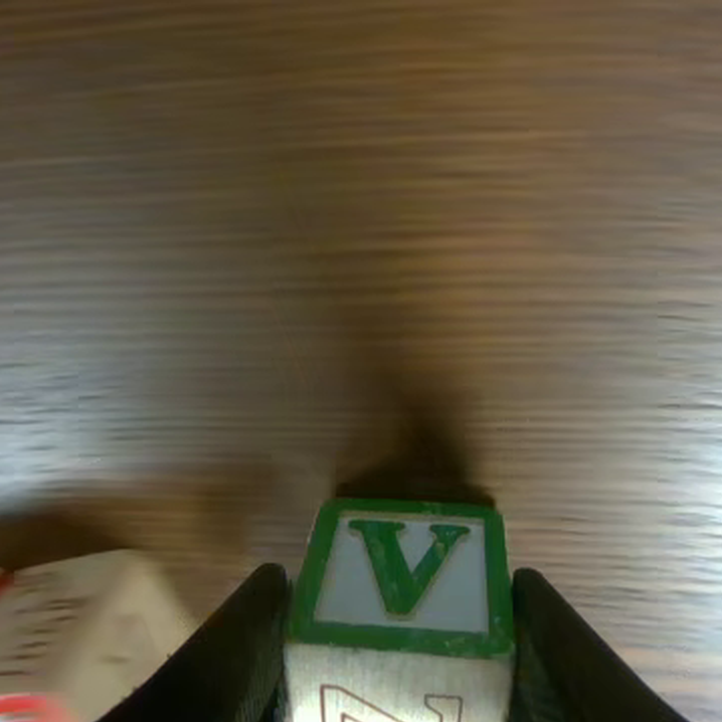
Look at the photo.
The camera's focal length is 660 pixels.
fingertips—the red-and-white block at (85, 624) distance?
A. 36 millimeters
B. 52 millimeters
B.
